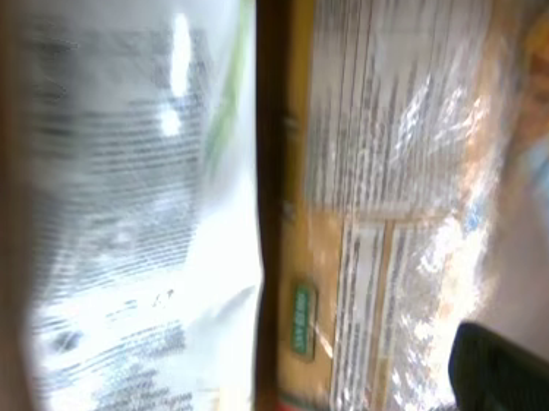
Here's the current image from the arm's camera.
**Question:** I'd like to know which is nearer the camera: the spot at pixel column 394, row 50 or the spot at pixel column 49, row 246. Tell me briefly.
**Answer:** That would be the spot at pixel column 49, row 246.

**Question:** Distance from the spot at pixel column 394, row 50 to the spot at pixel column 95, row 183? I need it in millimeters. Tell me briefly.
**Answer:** About 83 mm.

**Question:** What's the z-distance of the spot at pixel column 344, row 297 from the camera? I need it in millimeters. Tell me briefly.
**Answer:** Maybe 158 mm.

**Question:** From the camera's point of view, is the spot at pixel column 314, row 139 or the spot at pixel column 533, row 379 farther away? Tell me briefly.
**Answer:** I'd go with the spot at pixel column 314, row 139.

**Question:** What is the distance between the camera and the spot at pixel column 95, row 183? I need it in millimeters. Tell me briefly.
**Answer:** 98 mm from the camera.

